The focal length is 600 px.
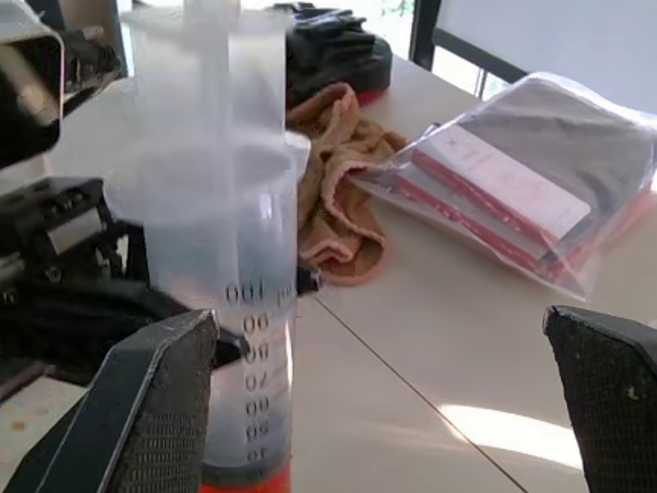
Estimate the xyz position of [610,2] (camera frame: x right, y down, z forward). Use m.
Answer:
(0.409, -0.353, 0.893)

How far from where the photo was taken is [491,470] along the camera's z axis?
38.8 centimetres

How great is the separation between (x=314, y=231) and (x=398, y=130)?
0.760 feet

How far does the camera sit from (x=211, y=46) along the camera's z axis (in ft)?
0.425

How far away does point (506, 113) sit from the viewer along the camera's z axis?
62.6 centimetres

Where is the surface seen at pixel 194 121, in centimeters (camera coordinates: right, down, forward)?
(-3.0, -2.8, 13.7)

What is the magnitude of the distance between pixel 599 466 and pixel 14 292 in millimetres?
165

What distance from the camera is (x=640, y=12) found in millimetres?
863

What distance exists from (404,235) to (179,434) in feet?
1.652

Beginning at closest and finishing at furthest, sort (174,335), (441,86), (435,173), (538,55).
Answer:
(174,335), (435,173), (441,86), (538,55)

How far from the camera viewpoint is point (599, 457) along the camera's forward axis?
0.083 metres

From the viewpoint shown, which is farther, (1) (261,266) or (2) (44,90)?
(2) (44,90)

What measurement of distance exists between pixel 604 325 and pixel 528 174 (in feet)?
1.616

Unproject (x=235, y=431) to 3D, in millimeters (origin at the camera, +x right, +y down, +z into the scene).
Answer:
(-27, 53, 171)

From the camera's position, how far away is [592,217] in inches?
20.65

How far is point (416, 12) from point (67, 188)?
1.115 metres

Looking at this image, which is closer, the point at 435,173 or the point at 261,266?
the point at 261,266

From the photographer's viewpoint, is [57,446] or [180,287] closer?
[57,446]

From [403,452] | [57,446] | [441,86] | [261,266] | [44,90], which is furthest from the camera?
[441,86]

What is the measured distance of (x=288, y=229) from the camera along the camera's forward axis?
0.513 feet

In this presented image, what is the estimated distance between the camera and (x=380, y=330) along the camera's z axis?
0.483m

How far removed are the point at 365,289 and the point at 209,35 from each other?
0.402 metres

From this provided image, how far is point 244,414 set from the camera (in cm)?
16.9
